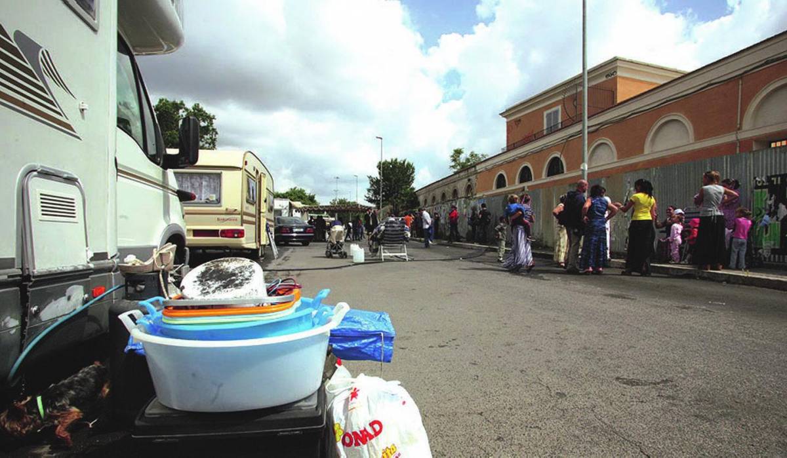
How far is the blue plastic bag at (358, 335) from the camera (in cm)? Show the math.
Edges: (329, 335), (396, 335)
True size: about 35.8 cm
Apparent size = 396 - 329 = 67 px
Focal length: about 440 px
Distance = focal length * true size / apparent size = 440 * 35.8 / 67 = 235.1 cm
